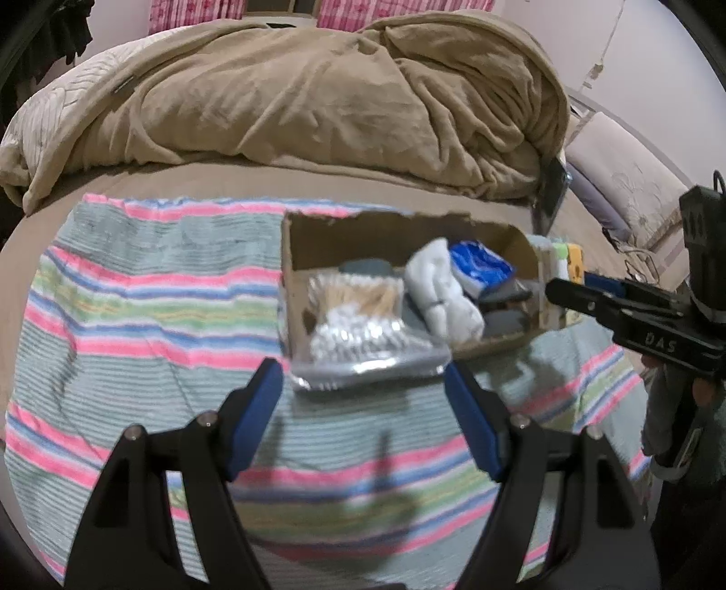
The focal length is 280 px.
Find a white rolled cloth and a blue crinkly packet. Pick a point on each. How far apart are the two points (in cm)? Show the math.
White rolled cloth: at (440, 295), depth ≈ 20.8 cm
Blue crinkly packet: at (481, 268), depth ≈ 24.3 cm
Offset across the image ≈ 5.7 cm
Depth offset = 24.3 - 20.8 = 3.5 cm
Total distance = √(offset across the image² + depth offset²) = √(5.7² + 3.5²) = 6.7 cm
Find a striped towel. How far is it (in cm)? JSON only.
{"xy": [136, 318], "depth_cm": 18.6}
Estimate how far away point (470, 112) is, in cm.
39.8
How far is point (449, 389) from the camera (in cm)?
11.0
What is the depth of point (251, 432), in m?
0.080
